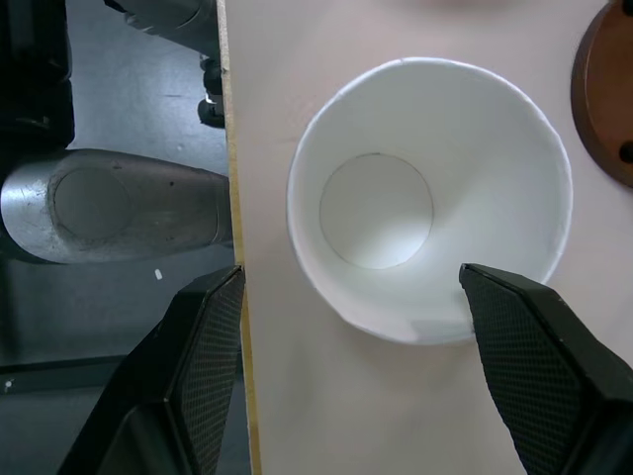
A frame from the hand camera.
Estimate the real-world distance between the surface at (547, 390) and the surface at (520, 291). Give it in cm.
1.9 cm.
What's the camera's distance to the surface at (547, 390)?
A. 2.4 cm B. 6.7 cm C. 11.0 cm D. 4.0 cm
B
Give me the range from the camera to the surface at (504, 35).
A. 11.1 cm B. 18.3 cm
B
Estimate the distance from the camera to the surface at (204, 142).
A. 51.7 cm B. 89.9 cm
B
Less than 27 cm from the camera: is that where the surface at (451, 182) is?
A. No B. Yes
B
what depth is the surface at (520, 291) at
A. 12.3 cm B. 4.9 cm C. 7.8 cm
C
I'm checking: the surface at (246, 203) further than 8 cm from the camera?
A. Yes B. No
A
